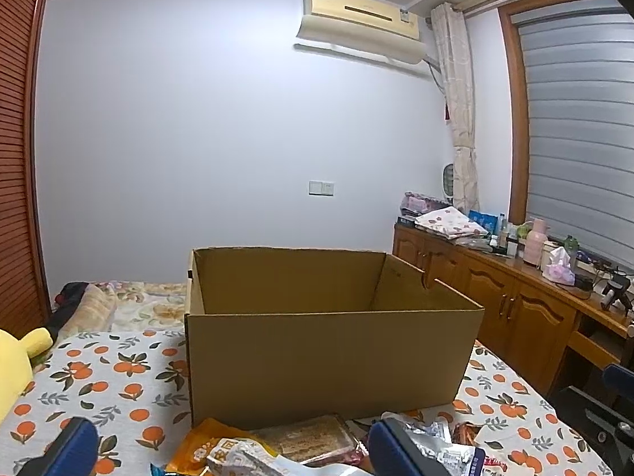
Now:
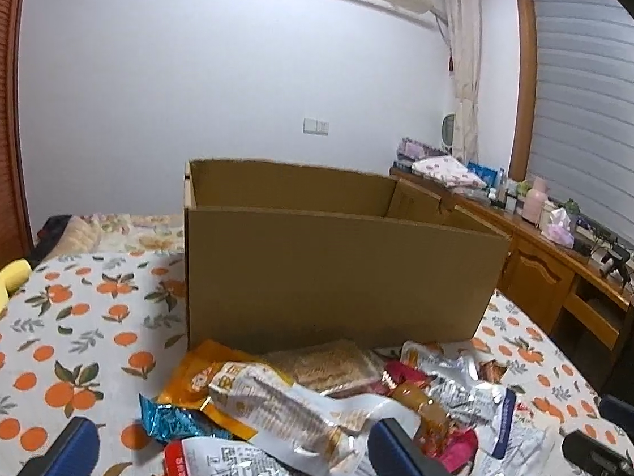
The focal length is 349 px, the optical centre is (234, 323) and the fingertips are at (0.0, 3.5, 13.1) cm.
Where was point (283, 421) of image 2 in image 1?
out of view
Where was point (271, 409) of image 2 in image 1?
out of view
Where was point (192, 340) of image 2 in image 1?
[195, 418]
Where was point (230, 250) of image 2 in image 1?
[225, 348]
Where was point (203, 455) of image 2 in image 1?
out of view
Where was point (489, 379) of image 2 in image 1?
[461, 440]
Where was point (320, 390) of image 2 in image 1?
[300, 460]
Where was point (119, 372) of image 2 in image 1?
[134, 444]
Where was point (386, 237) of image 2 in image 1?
[366, 326]
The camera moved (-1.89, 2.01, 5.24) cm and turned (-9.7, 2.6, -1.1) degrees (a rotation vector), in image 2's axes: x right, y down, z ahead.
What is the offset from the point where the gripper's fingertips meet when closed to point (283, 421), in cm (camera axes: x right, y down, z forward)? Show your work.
In image 1: out of view, so can't triangulate
Depth by eye ≈ 20.3 cm
Right of the camera ≈ 2.9 cm
Down from the camera ≈ 5.9 cm
Offset = (right, down, depth) − fingertips = (2.9, 5.9, 20.3) − (0.0, 3.5, 13.1) = (2.9, 2.4, 7.2) cm
Between the fingers? no
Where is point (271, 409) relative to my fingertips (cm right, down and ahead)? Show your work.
In image 1: out of view, so can't triangulate
Depth by eye ≈ 20.9 cm
Right of the camera ≈ 2.3 cm
Down from the camera ≈ 5.3 cm
Offset = (right, down, depth) − fingertips = (2.3, 5.3, 20.9) − (0.0, 3.5, 13.1) = (2.3, 1.8, 7.8) cm
Between the fingers? no
